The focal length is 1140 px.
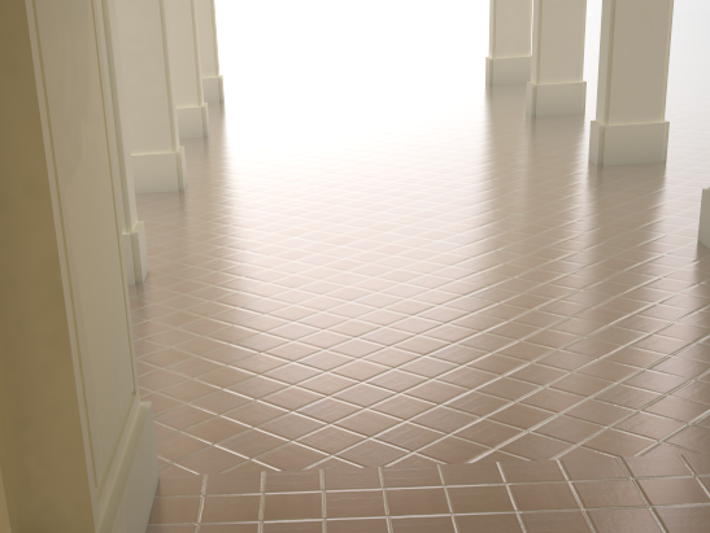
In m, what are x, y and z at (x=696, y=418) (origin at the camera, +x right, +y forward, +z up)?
(1.83, 6.30, -0.83)

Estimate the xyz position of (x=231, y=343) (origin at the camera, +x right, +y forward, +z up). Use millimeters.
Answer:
(-845, 7789, -521)

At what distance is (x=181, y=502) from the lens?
17.9ft

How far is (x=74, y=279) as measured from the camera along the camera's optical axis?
4.19m

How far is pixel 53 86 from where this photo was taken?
13.4 feet

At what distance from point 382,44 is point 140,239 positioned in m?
20.8

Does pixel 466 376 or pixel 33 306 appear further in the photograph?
pixel 466 376

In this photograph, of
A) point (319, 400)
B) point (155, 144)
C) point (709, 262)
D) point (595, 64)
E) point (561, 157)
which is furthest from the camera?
point (595, 64)

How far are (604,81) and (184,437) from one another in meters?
8.30

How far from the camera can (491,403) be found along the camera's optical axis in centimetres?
658

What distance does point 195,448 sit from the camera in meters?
6.09

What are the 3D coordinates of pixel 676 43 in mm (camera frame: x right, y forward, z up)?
(6598, 25413, 4516)

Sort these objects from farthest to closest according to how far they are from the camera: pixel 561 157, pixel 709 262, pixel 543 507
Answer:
pixel 561 157, pixel 709 262, pixel 543 507

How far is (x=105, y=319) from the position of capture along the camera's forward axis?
4777 mm

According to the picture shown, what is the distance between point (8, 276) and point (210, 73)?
16740mm

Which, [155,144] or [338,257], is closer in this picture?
[338,257]

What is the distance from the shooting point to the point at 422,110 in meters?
18.0

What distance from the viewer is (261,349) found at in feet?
25.0

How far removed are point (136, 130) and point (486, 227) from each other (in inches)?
172

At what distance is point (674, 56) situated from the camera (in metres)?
23.1

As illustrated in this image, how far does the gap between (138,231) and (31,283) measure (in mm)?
5362

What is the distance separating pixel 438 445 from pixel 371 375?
114cm

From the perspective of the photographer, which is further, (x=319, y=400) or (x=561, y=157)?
(x=561, y=157)
